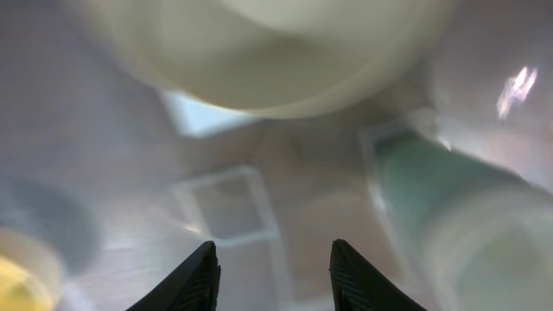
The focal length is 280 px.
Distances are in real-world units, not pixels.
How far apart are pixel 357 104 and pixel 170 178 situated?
180mm

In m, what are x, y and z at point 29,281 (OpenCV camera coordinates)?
(-0.226, 0.114, 0.253)

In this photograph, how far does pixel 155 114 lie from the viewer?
0.779 feet

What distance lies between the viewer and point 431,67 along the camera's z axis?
0.23m

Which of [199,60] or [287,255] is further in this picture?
[287,255]

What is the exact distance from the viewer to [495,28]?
216 millimetres

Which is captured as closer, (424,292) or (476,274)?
(476,274)

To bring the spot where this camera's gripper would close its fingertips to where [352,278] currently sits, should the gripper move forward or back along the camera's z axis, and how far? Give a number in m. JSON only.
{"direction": "back", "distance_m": 0.025}

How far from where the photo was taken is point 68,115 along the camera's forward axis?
236 millimetres

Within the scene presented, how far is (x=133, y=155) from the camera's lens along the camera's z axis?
25.1cm

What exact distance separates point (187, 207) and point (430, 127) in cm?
23.7

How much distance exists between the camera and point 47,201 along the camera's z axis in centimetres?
26.7

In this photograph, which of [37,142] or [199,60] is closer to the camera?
[199,60]

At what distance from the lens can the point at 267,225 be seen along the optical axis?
0.28 m

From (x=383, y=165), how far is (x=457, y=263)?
0.12 m

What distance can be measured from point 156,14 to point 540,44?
0.29 metres

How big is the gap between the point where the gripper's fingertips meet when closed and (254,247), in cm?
20.7

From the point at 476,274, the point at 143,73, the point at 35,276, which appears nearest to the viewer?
the point at 476,274

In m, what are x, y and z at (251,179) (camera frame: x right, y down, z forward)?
(-0.024, 0.021, 0.261)

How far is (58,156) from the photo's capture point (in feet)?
0.82

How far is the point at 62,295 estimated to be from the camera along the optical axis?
31.3 cm

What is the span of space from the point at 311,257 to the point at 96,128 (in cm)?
24.1

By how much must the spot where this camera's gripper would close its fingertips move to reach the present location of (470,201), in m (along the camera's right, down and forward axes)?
(0.097, -0.011, 0.044)

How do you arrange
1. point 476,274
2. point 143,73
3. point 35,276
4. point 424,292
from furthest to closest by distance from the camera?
point 424,292, point 35,276, point 143,73, point 476,274

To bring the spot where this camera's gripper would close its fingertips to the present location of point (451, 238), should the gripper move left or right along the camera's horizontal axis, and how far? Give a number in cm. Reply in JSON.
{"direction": "right", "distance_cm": 8.6}

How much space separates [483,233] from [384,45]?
0.11 metres

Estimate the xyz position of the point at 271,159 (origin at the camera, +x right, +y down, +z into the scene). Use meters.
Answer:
(-0.006, 0.003, 0.254)
